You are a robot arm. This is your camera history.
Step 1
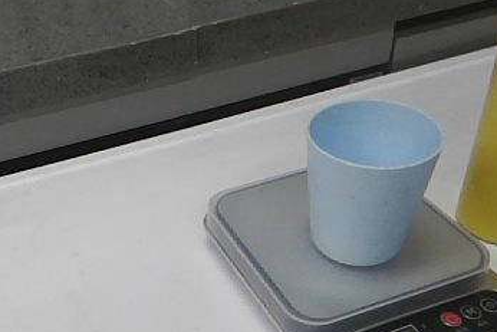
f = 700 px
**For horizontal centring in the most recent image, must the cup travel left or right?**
Left.

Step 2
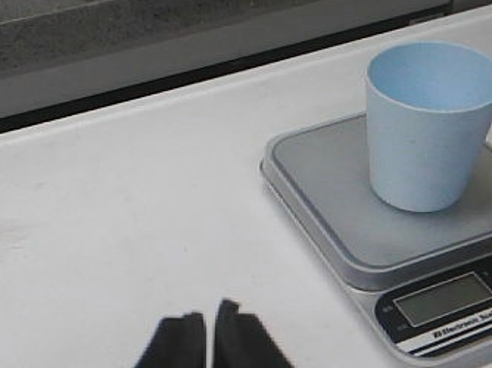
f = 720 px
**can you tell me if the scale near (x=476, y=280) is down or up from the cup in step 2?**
Down.

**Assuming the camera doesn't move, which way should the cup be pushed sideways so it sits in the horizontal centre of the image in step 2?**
Left.

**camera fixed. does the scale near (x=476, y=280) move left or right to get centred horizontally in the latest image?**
Left.

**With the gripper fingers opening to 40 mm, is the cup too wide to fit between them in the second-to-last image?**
Yes.

